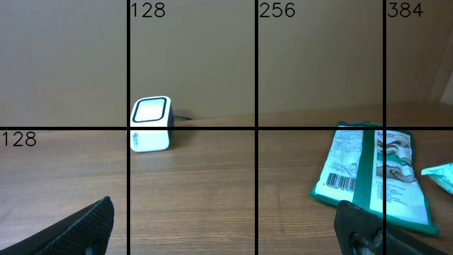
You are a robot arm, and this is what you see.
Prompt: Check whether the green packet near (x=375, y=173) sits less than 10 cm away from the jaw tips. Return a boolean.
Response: false

